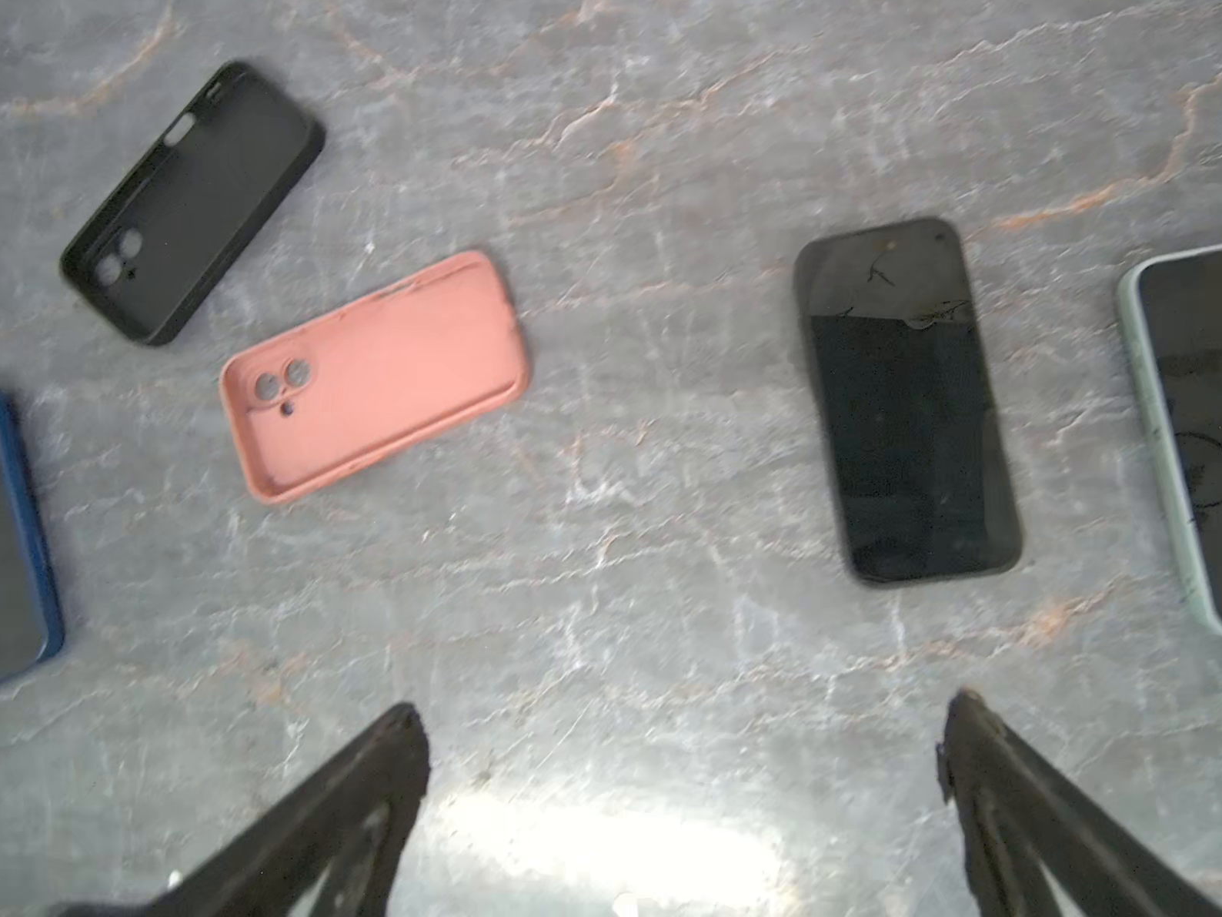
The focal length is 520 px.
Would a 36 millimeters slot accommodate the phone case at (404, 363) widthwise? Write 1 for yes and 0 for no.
0

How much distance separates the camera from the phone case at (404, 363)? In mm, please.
265 millimeters.

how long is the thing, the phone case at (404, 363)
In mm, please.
155 millimeters.

